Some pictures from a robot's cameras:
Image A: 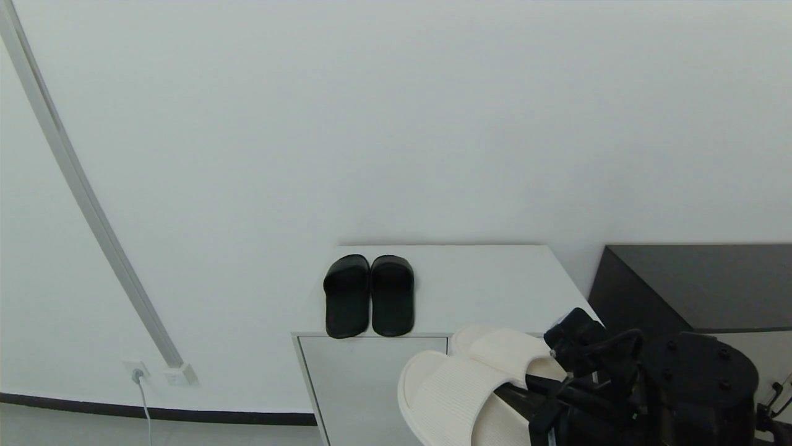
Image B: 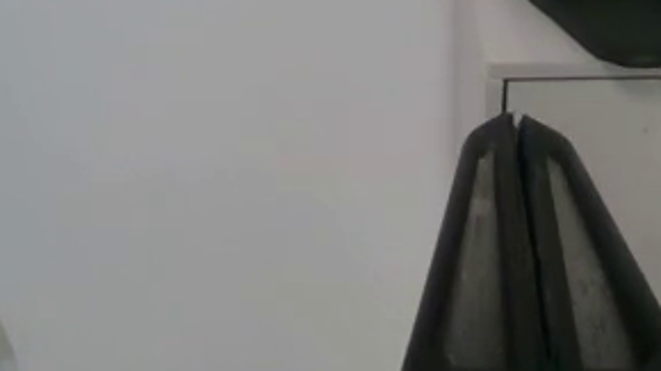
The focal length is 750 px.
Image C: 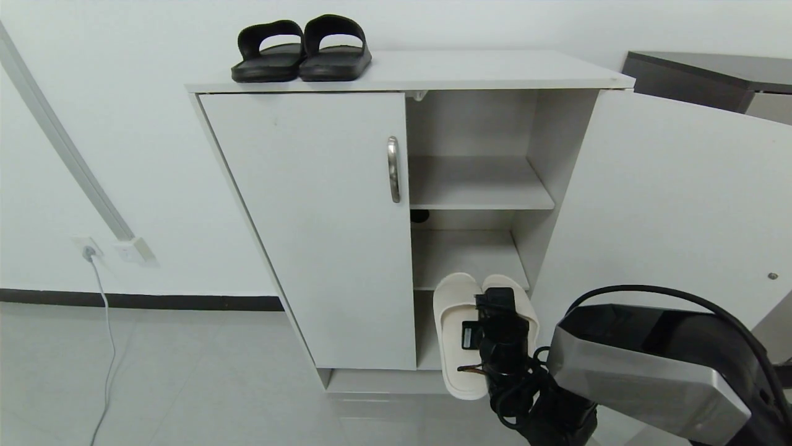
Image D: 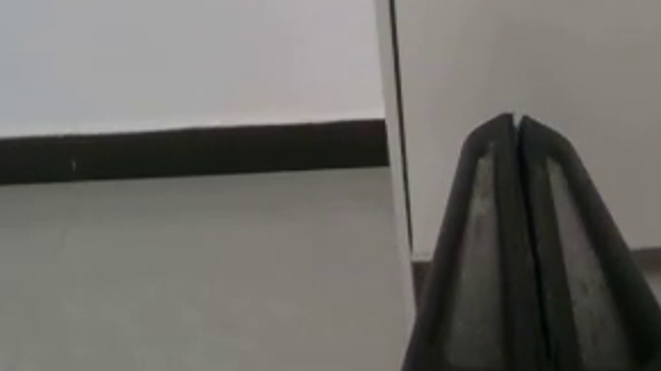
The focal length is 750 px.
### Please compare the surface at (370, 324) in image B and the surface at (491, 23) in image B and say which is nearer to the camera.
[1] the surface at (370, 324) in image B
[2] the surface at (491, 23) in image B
2

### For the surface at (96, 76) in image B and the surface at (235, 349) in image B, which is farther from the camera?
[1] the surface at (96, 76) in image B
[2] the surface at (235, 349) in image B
2

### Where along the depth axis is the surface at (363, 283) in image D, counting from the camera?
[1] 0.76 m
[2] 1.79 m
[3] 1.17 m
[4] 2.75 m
1

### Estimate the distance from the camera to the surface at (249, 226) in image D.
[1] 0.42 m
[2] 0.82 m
2

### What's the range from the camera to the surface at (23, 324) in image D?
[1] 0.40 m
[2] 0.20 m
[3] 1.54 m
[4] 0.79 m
4

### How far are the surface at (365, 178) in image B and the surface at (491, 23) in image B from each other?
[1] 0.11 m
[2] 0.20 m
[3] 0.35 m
3

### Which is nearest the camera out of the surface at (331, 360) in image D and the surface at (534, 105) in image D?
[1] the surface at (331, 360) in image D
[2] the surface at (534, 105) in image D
2

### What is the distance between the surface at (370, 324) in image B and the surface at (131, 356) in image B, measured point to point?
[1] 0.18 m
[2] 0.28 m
2

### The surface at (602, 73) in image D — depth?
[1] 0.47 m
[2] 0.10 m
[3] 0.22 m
1

